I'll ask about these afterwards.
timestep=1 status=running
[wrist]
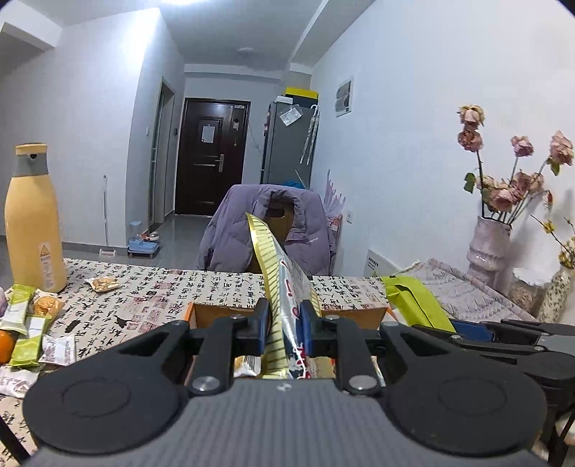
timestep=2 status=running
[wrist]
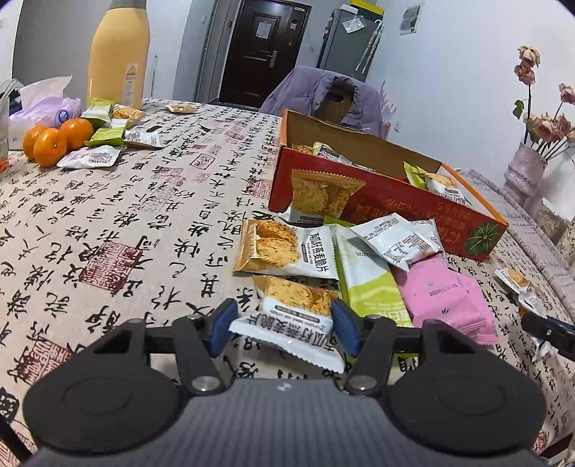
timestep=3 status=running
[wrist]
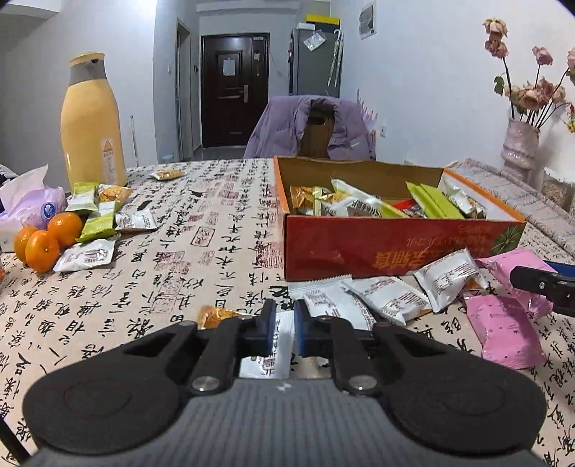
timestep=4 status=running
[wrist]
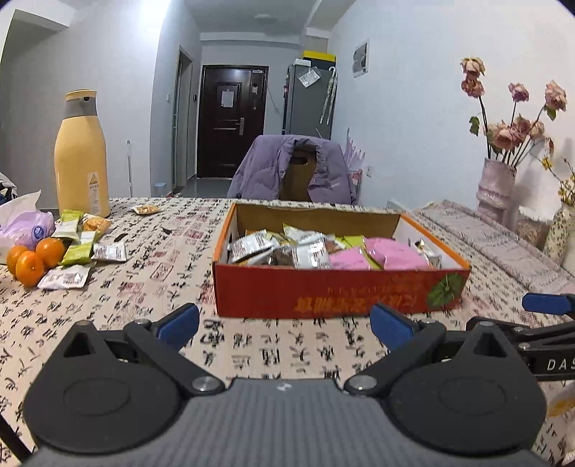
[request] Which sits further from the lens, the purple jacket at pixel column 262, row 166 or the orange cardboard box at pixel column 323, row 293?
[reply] the purple jacket
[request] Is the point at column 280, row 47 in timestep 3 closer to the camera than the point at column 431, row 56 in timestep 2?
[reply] no
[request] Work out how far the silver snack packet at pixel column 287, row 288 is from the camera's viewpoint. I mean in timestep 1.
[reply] 0.15m
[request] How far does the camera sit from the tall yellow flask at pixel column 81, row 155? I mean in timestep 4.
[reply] 0.43m
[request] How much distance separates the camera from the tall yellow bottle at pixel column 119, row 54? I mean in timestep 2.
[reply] 0.36m
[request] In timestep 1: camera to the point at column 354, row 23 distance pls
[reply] 1.85m
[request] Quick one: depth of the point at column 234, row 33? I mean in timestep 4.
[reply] 3.46m
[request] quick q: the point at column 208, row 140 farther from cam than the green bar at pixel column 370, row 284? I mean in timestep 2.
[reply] yes
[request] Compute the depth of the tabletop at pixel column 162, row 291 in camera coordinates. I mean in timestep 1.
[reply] 0.52m
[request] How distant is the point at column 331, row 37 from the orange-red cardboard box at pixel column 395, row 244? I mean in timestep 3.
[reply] 3.17m
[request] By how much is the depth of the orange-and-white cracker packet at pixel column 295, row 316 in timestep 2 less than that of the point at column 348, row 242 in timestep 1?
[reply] 1.87m
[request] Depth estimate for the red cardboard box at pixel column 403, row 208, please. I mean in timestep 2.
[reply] 0.27m
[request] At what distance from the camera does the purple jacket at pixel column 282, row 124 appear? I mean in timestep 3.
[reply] 1.15m
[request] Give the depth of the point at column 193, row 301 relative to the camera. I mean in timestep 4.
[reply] 0.31m
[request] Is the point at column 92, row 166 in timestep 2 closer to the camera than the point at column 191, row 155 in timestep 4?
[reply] yes
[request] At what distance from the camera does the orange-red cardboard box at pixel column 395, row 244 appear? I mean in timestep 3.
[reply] 0.24m
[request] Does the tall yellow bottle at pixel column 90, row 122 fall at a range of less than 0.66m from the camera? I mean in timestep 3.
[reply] yes
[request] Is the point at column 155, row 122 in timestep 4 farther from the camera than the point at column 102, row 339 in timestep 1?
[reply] yes
